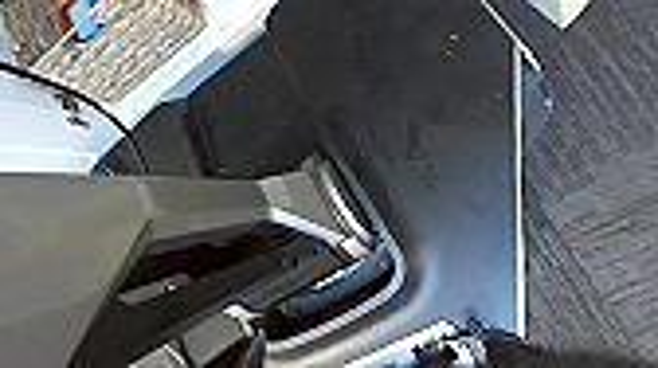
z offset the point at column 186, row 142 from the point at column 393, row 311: 0.140 m
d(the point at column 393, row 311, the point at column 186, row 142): 0.379 m
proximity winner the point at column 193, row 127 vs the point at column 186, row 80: The point at column 193, row 127
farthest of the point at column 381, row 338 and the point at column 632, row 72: The point at column 632, row 72
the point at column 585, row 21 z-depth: 0.587 m
